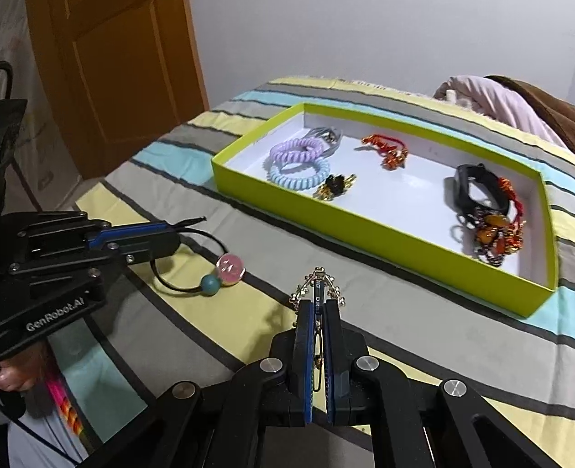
Find which of the orange door near (x=111, y=45) and the gold beaded hair clip near (x=319, y=273) lies farther from the camera. orange door
checking depth order, the pink bead near (x=231, y=269) or point (x=203, y=172) nearer the camera? pink bead near (x=231, y=269)
How far into the scene is point (x=260, y=240), counting from the camera (cm)? 20.9
What distance separates point (x=360, y=408) from the camera (cm)? 6.3
The gold beaded hair clip near (x=319, y=273) from point (x=203, y=172), distance (cm)? 19.5
